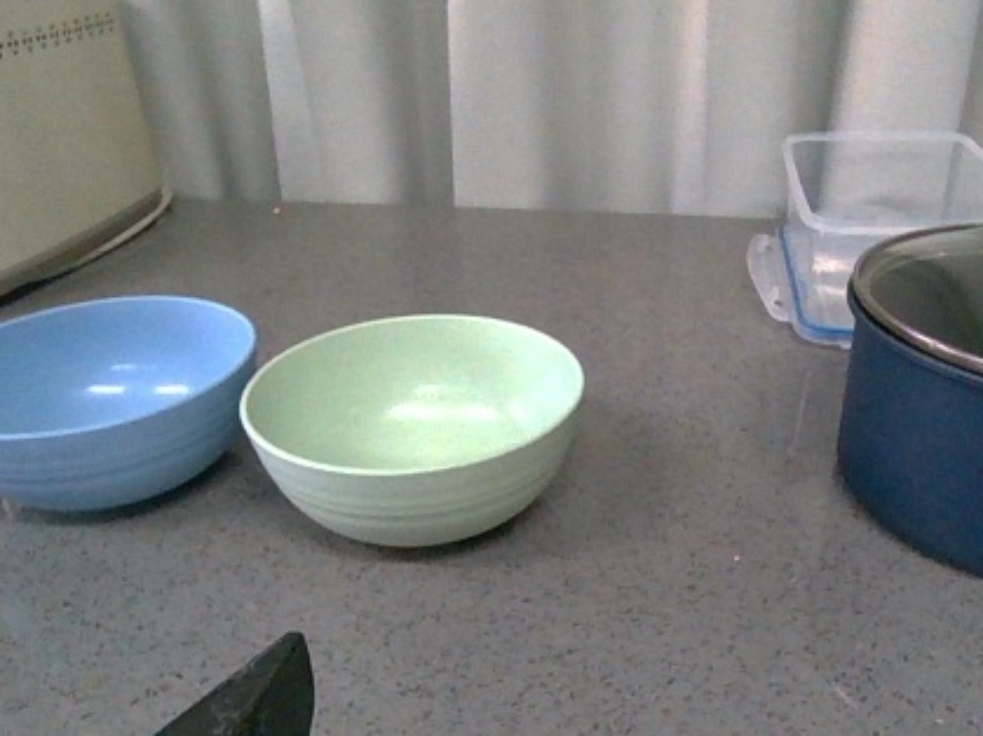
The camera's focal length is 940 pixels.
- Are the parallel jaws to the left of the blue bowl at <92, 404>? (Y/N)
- N.
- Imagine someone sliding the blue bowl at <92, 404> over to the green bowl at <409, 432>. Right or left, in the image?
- Right.
